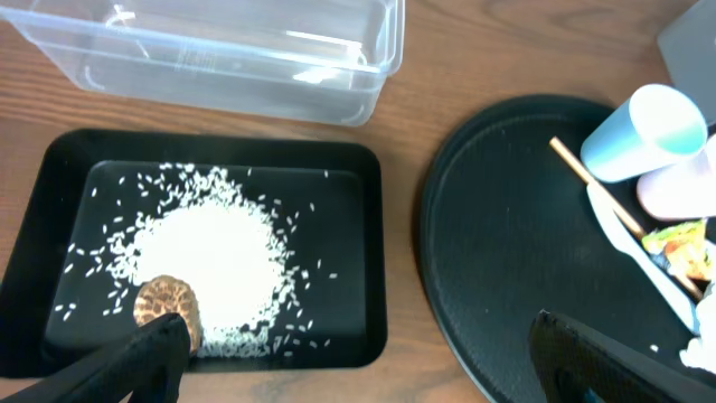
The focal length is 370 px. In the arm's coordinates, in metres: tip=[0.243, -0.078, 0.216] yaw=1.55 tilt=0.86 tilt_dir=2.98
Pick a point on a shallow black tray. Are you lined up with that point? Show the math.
Shallow black tray: at (93, 157)
Spot straight below the gripper: (312, 344)
Offset right in the image ≈ -0.202 m
Offset up in the image ≈ 0.150 m
Image right, in the arm's axes = (cos(yaw), sin(yaw)) = (cos(1.55), sin(1.55)) = (0.021, 1.000)
Image up, in the arm's axes = (-sin(yaw), cos(yaw)) = (-1.000, 0.021)
Move = offset right * image right + offset up * image up = -0.202 * (0.021, 1.000) + 0.150 * (-1.000, 0.021) = (-0.154, -0.199) m
New position = tip + move = (0.243, -0.078) + (-0.154, -0.199) = (0.089, -0.277) m
Length of the move = sqrt((-0.154)^2 + (-0.199)^2) = 0.252 m
Lined up (within 0.02 m)? 0.252 >= 0.02, so no
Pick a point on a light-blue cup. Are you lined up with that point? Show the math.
Light-blue cup: at (669, 138)
Spot straight below the gripper: (312, 344)
Offset right in the image ≈ 0.334 m
Offset up in the image ≈ 0.193 m
Image right, in the arm's axes = (cos(yaw), sin(yaw)) = (cos(1.55), sin(1.55)) = (0.021, 1.000)
Image up, in the arm's axes = (-sin(yaw), cos(yaw)) = (-1.000, 0.021)
Move = offset right * image right + offset up * image up = 0.334 * (0.021, 1.000) + 0.193 * (-1.000, 0.021) = (-0.186, 0.338) m
New position = tip + move = (0.243, -0.078) + (-0.186, 0.338) = (0.057, 0.260) m
Length of the move = sqrt((-0.186)^2 + 0.338^2) = 0.386 m
Lined up (within 0.02 m)? 0.386 >= 0.02, so no
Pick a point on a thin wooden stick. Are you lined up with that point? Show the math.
Thin wooden stick: at (555, 143)
Spot straight below the gripper: (312, 344)
Offset right in the image ≈ 0.254 m
Offset up in the image ≈ 0.211 m
Image right, in the arm's axes = (cos(yaw), sin(yaw)) = (cos(1.55), sin(1.55)) = (0.021, 1.000)
Image up, in the arm's axes = (-sin(yaw), cos(yaw)) = (-1.000, 0.021)
Move = offset right * image right + offset up * image up = 0.254 * (0.021, 1.000) + 0.211 * (-1.000, 0.021) = (-0.206, 0.258) m
New position = tip + move = (0.243, -0.078) + (-0.206, 0.258) = (0.037, 0.180) m
Length of the move = sqrt((-0.206)^2 + 0.258^2) = 0.330 m
Lined up (within 0.02 m)? 0.330 >= 0.02, so no
